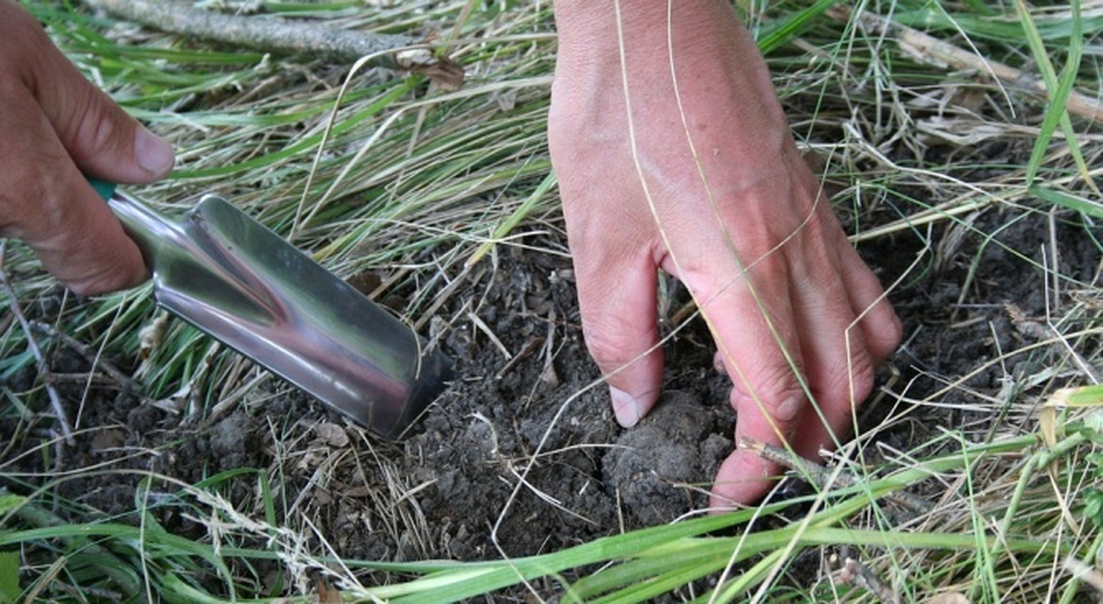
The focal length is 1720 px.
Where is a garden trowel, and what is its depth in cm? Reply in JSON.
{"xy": [283, 310], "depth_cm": 62.7}
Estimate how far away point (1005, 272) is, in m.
0.651
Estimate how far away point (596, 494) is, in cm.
59.1
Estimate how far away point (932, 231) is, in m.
0.667
